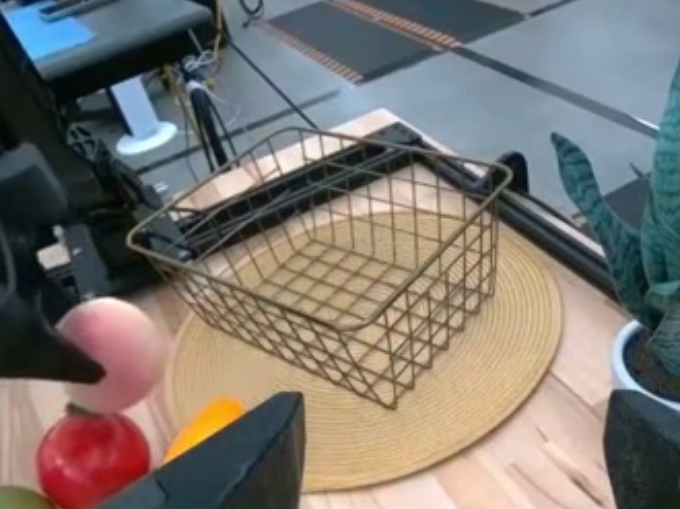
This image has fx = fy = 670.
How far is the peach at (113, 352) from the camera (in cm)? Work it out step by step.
Real span ~ 8.0 cm
Endpoints: (104, 297), (124, 410)
Span in pixels = sqrt((124 - 104)**2 + (410 - 297)**2) = 115 px
Depth = focal length * real span / span in pixels = 670 * 8.0 / 115 = 46.6 cm
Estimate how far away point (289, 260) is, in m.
0.746
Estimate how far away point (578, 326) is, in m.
0.584
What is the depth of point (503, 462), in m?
0.493
